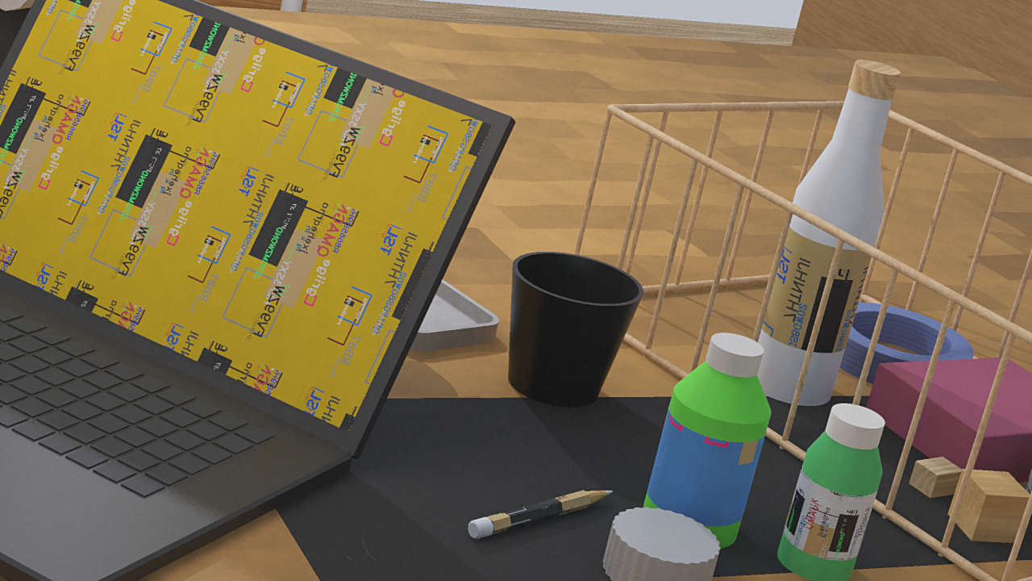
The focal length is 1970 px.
Assess if the box seen at [960, 411] is at a larger distance from the camera than the cap seen at [659, 547].

yes

how about the block seen at [991, 507], is it farther than 0.58m from the camera

yes

Range to the point at [768, 319] in m? Number only.

1.329

